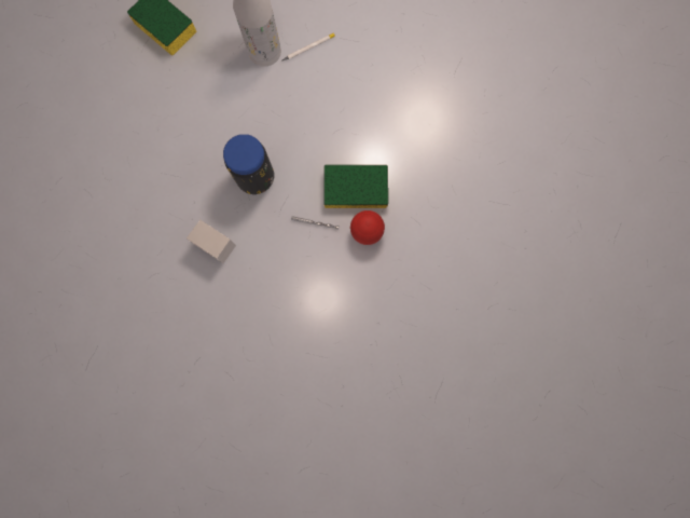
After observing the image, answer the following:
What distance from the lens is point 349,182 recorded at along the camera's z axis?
901 mm

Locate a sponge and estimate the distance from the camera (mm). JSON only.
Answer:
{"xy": [356, 186], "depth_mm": 900}

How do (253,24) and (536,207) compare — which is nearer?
(253,24)

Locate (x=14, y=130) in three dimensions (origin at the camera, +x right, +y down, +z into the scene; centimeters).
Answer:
(-57.9, -22.6, 95.0)

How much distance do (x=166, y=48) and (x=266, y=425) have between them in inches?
26.25

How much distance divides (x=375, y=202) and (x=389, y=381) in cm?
29.1

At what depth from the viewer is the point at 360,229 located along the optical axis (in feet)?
2.811

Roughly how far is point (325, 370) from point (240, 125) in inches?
17.52

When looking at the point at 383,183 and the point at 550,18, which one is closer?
the point at 383,183

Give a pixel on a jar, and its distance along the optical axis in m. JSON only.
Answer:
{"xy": [248, 164], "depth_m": 0.817}

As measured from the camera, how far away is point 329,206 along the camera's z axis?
0.907 meters

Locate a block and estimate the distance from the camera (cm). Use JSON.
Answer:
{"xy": [211, 241], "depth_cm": 86.1}

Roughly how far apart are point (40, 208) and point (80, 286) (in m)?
0.156

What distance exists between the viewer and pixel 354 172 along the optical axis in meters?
0.905

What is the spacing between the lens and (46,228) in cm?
91.7

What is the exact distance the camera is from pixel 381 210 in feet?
3.008

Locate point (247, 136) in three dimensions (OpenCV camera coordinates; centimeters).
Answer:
(-14.9, -18.6, 82.6)

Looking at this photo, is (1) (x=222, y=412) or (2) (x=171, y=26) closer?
(1) (x=222, y=412)

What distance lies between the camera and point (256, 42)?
2.936 ft

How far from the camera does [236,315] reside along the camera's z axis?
34.91 inches
